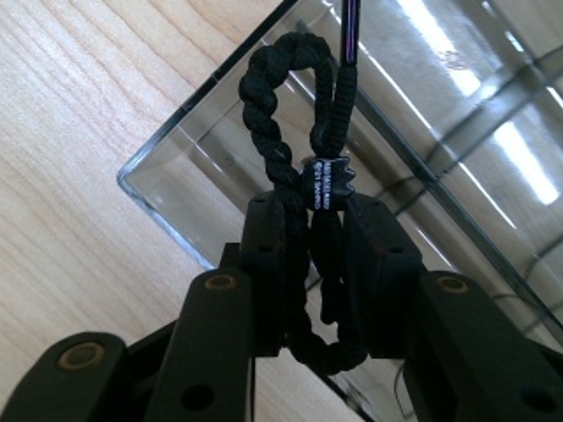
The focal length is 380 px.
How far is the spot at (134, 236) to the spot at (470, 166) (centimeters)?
roughly 12.7 centimeters
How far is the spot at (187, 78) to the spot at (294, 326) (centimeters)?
roughly 9.1 centimeters
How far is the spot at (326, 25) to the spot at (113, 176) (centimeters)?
roughly 9.2 centimeters
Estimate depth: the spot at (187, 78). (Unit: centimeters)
roughly 13.2 centimeters
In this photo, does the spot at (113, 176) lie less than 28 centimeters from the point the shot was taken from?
yes
